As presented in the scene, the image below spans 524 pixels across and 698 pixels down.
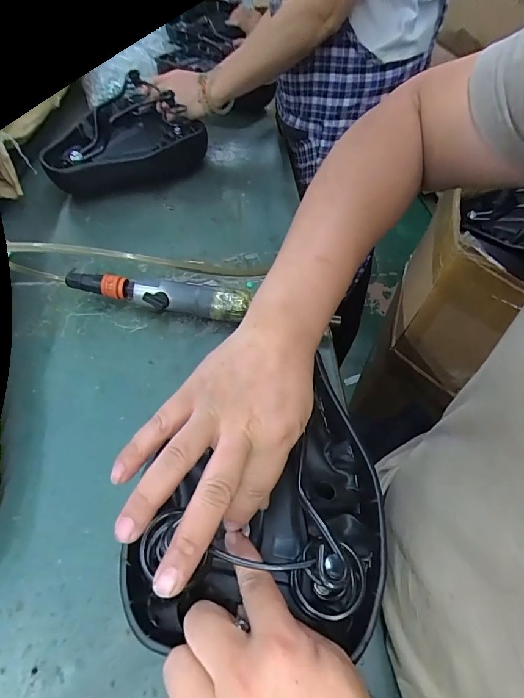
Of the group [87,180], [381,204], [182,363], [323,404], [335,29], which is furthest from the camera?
[87,180]

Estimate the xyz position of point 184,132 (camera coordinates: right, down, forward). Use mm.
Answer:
(-130, -363, 612)

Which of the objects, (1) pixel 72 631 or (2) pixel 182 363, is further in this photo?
(2) pixel 182 363

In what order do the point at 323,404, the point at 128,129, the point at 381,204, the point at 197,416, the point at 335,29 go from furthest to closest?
1. the point at 128,129
2. the point at 335,29
3. the point at 323,404
4. the point at 381,204
5. the point at 197,416

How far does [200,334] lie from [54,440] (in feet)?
0.632

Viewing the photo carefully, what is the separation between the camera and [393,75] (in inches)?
19.98

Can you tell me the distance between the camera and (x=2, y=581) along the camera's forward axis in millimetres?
301

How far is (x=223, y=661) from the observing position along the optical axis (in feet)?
0.637

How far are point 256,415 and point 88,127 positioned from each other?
0.622m

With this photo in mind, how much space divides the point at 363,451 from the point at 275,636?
15.1cm

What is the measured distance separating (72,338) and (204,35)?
2.350 feet

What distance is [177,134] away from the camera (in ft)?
1.968

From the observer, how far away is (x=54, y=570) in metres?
0.306

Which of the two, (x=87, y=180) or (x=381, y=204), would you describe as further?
(x=87, y=180)

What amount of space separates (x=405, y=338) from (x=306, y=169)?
1.174ft

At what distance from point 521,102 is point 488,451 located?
0.207 metres

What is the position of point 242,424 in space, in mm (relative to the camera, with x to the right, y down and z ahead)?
(-12, 47, 224)

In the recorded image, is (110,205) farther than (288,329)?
Yes

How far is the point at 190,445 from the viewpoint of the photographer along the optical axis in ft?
0.709

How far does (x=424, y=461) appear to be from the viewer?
0.999ft

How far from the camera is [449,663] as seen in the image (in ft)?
0.724

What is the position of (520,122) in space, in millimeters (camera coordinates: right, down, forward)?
(153, -135, 217)

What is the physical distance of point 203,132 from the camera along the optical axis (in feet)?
2.029
